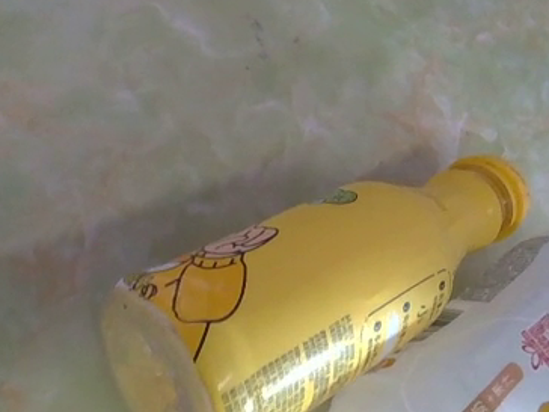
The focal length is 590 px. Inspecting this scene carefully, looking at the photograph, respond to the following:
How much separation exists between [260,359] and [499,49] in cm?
31.2

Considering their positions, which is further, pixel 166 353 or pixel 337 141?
pixel 337 141

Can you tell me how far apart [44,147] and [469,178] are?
0.19 metres

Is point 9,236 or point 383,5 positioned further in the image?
point 383,5

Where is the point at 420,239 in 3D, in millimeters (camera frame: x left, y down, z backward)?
(-53, 12, -222)

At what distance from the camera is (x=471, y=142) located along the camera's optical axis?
0.35 m

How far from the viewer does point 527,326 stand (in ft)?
0.75

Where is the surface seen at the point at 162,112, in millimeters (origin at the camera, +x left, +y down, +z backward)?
(53, -44, -276)

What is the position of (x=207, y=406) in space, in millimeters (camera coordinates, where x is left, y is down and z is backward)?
(18, 55, -160)

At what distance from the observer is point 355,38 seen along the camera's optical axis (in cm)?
34.7

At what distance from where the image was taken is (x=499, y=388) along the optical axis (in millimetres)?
211

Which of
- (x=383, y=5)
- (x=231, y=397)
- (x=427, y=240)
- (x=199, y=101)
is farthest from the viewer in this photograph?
(x=383, y=5)

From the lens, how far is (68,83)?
26.2 centimetres

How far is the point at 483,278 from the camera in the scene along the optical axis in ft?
0.88

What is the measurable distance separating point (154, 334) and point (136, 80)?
0.485ft

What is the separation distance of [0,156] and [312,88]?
0.531ft

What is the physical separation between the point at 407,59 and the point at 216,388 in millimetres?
259

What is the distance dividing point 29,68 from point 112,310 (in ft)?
0.43

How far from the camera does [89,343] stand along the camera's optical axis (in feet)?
0.73

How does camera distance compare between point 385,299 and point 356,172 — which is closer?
point 385,299

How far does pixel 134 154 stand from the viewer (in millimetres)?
262

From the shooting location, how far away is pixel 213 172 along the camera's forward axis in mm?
274

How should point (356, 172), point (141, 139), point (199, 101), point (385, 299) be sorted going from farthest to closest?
point (356, 172)
point (199, 101)
point (141, 139)
point (385, 299)
